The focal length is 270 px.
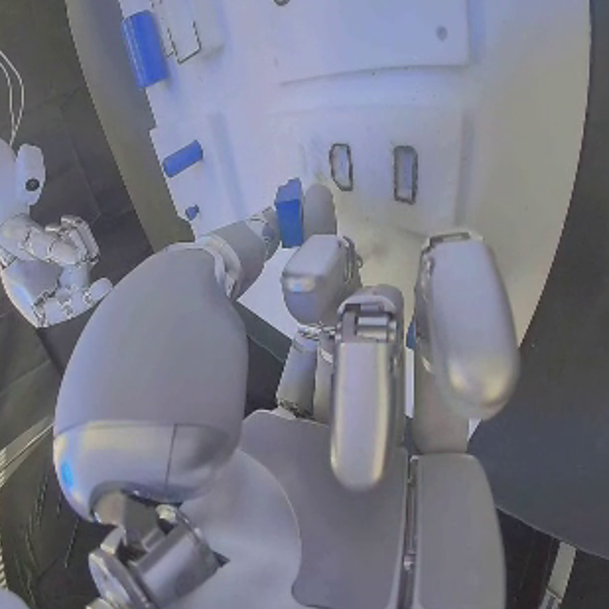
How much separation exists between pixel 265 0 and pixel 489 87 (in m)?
0.120

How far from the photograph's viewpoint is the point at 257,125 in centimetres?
17.1

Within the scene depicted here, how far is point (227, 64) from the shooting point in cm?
15.4

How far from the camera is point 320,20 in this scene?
0.324 feet

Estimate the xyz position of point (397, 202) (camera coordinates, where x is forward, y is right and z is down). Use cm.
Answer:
(13.2, 4.9, -4.2)

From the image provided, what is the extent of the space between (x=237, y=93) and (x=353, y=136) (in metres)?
0.100

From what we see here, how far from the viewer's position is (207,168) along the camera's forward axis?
22.3cm

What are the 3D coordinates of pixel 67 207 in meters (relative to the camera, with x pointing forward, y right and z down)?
(0.737, -0.904, -0.276)

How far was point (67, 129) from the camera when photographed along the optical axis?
0.625 meters

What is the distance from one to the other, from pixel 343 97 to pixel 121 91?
0.398 metres

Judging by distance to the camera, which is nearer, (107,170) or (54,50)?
(54,50)

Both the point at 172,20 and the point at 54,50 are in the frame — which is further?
the point at 54,50

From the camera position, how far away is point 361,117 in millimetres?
118

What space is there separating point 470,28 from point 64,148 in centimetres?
115.1

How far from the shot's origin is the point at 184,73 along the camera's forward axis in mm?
188

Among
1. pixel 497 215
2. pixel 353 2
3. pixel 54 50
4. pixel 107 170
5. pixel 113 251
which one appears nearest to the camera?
pixel 353 2

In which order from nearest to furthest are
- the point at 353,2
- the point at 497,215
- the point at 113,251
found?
the point at 353,2 < the point at 497,215 < the point at 113,251

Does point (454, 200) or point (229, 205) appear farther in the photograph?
point (229, 205)

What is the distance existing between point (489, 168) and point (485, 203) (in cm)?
1.4

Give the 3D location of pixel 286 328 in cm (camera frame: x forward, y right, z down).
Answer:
(32.1, -2.1, 2.3)

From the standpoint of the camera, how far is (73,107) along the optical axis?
61.2 centimetres

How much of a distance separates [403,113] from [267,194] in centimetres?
12.7

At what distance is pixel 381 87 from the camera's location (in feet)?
0.357
